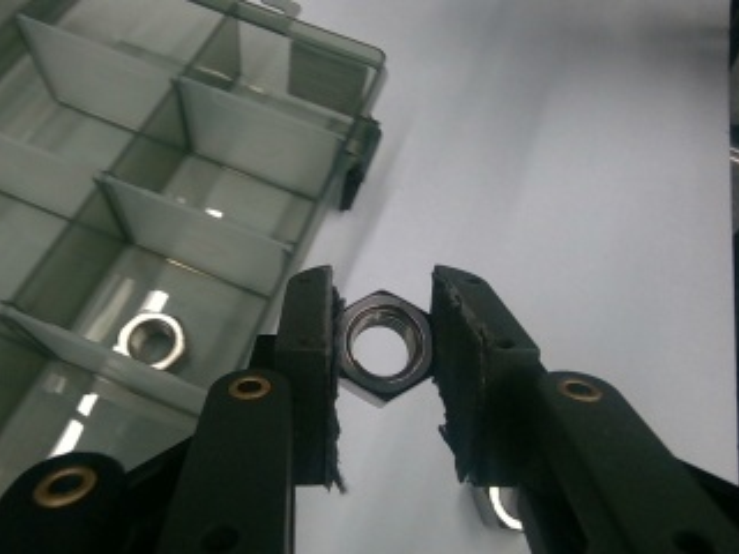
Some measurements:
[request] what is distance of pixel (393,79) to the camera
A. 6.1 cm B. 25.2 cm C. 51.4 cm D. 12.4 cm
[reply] B.
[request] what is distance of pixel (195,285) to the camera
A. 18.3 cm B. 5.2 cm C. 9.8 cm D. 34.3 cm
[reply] A.
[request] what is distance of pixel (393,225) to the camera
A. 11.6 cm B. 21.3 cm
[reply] B.
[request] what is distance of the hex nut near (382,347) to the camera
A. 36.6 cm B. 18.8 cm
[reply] B.
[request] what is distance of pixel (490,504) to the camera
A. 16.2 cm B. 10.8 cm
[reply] A.
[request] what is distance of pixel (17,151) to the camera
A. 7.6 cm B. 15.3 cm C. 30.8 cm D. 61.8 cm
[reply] B.
